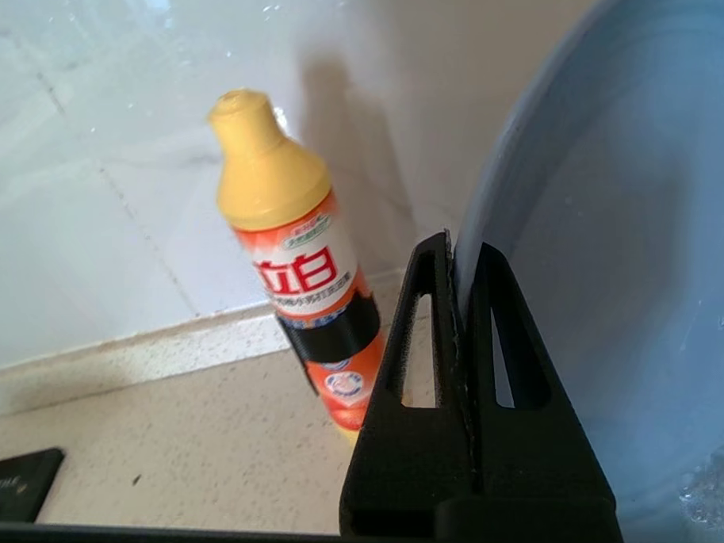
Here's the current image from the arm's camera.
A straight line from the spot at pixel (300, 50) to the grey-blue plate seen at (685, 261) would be 26.7cm long.
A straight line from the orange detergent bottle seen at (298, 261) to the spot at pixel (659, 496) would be 20.1cm long.
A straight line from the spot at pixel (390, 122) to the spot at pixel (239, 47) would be 11.1cm long.
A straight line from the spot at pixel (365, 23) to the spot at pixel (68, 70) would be 19.2cm long.
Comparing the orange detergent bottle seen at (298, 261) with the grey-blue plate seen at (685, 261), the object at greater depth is the orange detergent bottle.
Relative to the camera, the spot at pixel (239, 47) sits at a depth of 33.9cm.
